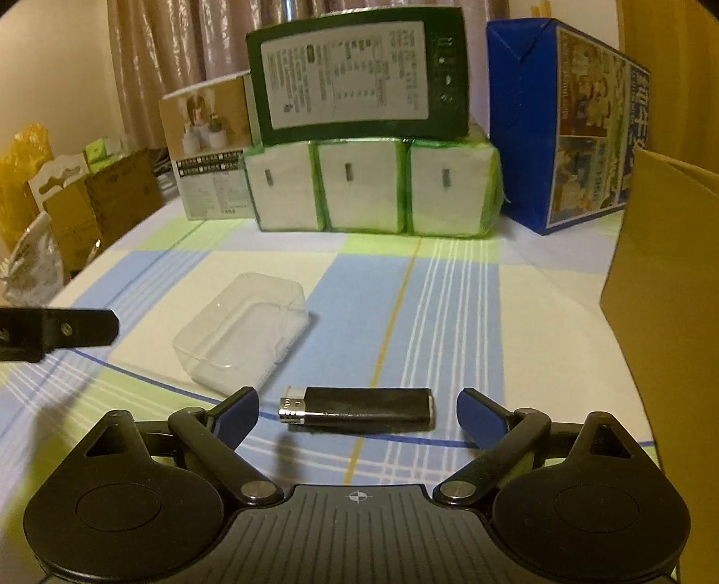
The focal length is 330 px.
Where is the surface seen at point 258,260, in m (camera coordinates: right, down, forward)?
(-0.097, -0.031, 0.320)

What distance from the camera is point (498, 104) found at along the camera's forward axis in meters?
0.301

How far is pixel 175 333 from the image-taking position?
0.799 ft

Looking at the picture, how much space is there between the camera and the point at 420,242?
1.058ft

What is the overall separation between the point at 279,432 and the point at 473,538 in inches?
5.76

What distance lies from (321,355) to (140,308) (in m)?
0.195

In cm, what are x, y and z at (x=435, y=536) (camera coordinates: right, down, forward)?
(1.3, 3.9, 4.4)

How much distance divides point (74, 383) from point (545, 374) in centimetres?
35.1

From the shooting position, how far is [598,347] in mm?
191

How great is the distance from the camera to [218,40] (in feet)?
3.442

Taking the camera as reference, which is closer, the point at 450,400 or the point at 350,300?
the point at 450,400

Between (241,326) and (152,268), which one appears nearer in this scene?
(241,326)

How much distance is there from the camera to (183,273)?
0.318 metres

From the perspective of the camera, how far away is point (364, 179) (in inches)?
12.19

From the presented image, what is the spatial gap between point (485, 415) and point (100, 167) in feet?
4.752

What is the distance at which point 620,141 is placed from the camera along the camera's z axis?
0.303m

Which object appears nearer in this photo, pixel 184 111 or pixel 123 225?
pixel 184 111
